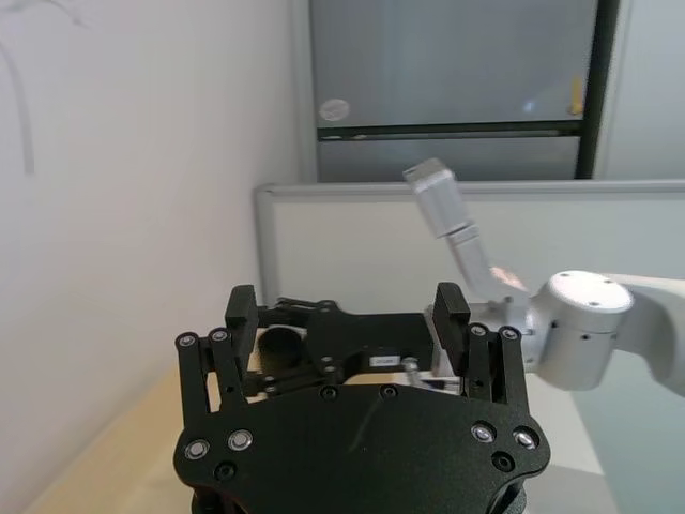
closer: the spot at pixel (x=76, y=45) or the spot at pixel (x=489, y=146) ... spot at pixel (x=76, y=45)
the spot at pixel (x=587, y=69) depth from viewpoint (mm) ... 896
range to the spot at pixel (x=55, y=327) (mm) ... 386
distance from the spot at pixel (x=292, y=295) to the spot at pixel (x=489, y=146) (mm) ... 577
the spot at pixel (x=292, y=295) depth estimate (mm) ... 848
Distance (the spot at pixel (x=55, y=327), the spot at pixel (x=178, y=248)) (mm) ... 203
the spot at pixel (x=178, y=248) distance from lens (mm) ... 569
